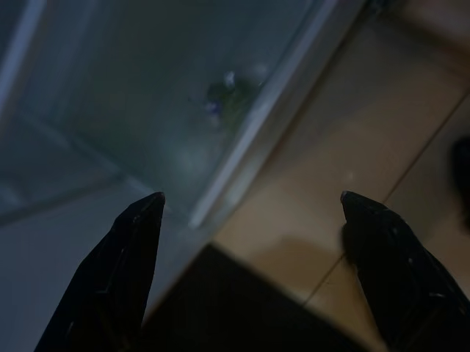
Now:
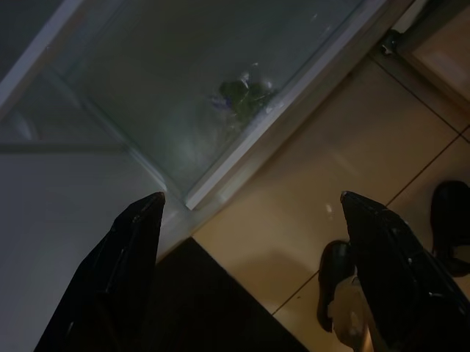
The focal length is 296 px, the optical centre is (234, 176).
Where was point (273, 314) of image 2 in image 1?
[307, 300]
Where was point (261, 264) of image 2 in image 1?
[285, 256]
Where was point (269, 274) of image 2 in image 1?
[295, 265]
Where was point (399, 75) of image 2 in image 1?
[394, 34]
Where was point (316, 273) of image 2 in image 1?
[343, 256]
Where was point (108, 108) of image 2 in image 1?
[100, 137]
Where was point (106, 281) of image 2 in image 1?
on the gripper
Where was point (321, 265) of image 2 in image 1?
[344, 247]
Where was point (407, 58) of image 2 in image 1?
[399, 15]
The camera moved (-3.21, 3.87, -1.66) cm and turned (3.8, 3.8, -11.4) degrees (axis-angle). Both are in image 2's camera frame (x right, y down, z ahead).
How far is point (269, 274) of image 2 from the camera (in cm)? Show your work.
In image 1: (295, 265)
Lens distortion: small
Corrected for the turn = (295, 265) rotated by (-3.8, -3.8, 11.4) degrees = (255, 294)
Shift in y = 294 - 274 = 20 px
Pixels from centre = 294 - 176 = 118 px
Depth = (focal length * move down - pixels from centre * move ahead) / shift = (296 * 3.87 - 118 * (-1.66)) / 20 = (1145.52 - (-195.88)) / 20 = 1341.4 / 20 = 67.1 cm
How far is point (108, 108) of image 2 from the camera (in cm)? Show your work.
In image 1: (100, 137)
Lens distortion: small
Corrected for the turn = (100, 137) rotated by (-3.8, -3.8, 11.4) degrees = (86, 128)
Shift in x = 86 - 108 = -22 px
Pixels from centre = 86 - 234 = -148 px
Depth = (focal length * move right - pixels from centre * move ahead) / shift = (296 * (-3.21) - (-148) * (-1.66)) / (-22) = (-950.16 - 245.68) / (-22) = -1195.84 / (-22) = 54.4 cm
